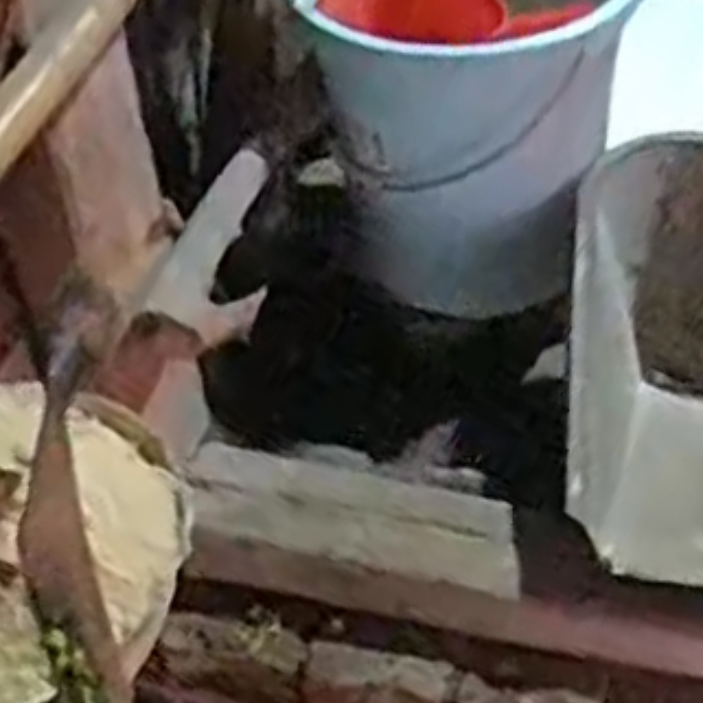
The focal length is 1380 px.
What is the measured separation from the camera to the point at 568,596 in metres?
1.076

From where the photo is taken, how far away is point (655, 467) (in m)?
1.262

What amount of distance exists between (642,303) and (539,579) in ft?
1.390

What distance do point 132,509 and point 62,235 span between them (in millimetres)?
321

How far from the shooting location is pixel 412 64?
46.99 inches

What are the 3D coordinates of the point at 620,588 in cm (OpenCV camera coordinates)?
(21.1, 18.5, 106.8)

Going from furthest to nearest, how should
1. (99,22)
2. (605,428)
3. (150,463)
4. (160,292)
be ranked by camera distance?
(605,428) → (160,292) → (99,22) → (150,463)

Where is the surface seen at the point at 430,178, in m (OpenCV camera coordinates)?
(0.071, -0.156, 1.251)

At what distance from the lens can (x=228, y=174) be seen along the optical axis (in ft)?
3.783

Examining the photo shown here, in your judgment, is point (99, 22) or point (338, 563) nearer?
point (99, 22)

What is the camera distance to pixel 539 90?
1.206 meters

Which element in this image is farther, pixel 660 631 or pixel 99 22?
pixel 660 631

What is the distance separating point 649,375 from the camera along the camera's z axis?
55.16 inches

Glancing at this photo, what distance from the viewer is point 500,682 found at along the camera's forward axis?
42.65 inches

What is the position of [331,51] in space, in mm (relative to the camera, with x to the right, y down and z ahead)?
(-16, -256, 1197)

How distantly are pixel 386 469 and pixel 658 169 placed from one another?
41.7cm

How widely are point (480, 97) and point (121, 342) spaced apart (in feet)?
1.313

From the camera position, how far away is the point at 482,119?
1215mm

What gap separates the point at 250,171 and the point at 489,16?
1.049ft

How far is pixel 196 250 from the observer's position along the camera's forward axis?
1.064 meters

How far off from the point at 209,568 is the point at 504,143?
45.2 centimetres

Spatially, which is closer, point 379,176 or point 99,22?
point 99,22

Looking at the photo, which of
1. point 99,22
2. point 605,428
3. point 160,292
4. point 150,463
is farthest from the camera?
point 605,428
